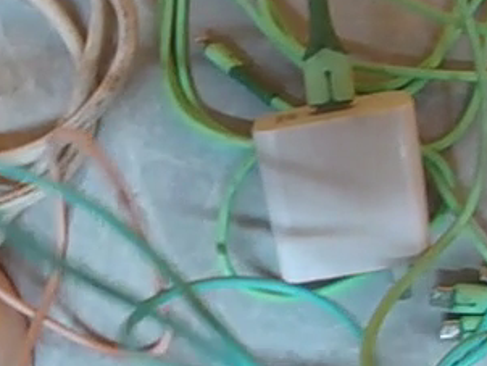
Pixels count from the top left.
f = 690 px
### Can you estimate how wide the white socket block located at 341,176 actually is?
4.7 centimeters.

